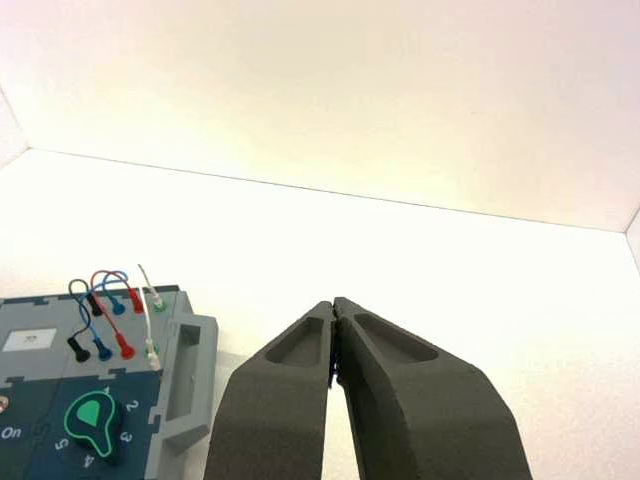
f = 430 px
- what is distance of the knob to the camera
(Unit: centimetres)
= 35.1
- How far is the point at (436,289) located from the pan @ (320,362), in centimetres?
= not found
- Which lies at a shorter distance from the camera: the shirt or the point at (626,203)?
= no shirt in this image
